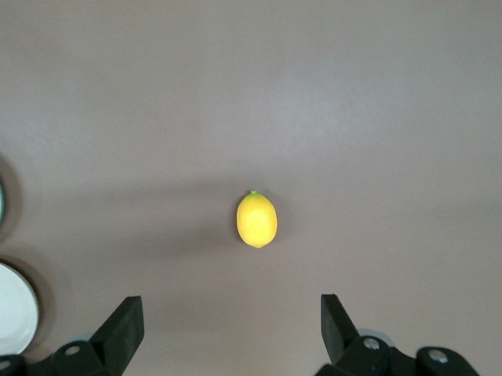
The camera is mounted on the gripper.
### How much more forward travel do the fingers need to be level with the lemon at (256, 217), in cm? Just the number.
29.3

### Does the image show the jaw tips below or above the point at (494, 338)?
above

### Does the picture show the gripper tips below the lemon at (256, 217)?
yes

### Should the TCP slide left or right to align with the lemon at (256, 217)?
right

